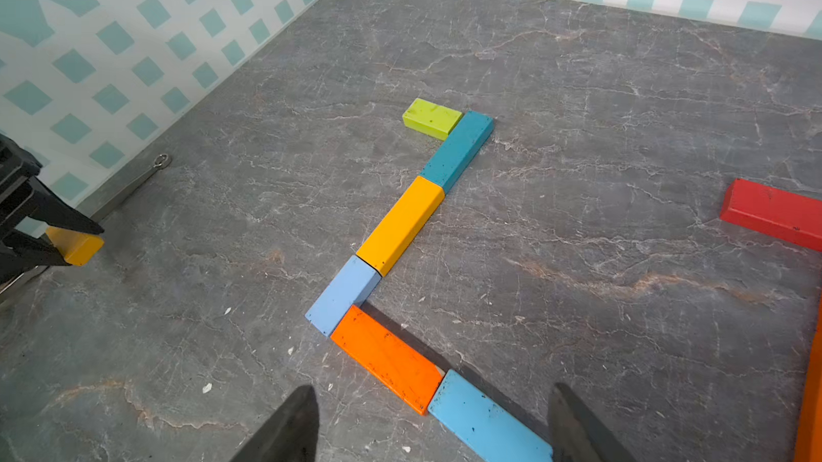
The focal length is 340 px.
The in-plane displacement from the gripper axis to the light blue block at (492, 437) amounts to 1 in right and 5 in down.
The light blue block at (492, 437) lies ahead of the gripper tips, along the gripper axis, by 3 in.
